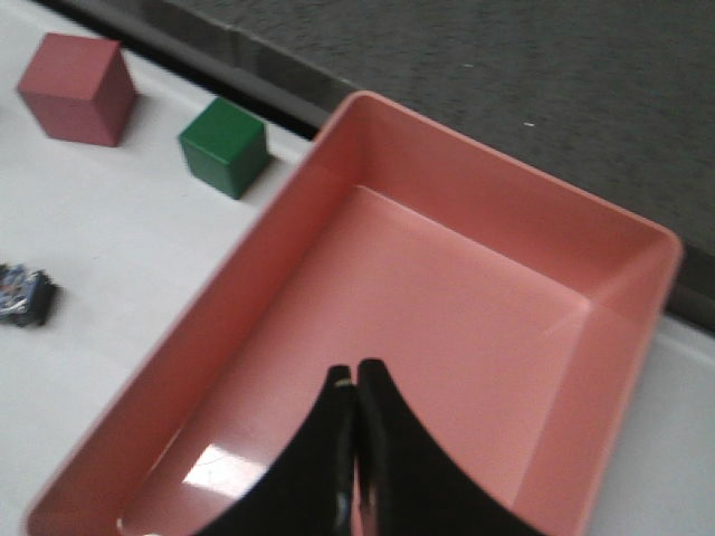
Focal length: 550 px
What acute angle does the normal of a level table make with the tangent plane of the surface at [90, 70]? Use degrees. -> 89°
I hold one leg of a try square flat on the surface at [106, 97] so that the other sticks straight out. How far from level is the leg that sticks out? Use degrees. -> 0°
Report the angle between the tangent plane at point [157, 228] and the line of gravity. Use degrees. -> 90°
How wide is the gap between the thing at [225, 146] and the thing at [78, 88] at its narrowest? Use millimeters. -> 67 millimetres
